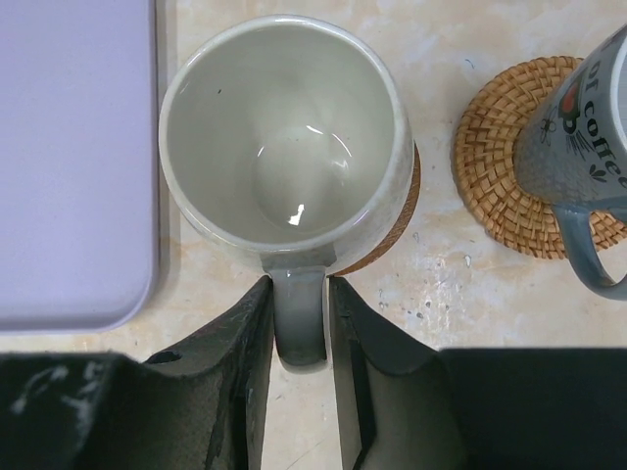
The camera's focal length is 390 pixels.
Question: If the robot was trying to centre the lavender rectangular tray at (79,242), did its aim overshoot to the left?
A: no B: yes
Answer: A: no

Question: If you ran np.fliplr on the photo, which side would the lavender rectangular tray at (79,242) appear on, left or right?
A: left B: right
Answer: B: right

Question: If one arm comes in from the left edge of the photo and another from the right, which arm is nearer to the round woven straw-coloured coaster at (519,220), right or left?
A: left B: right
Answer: B: right

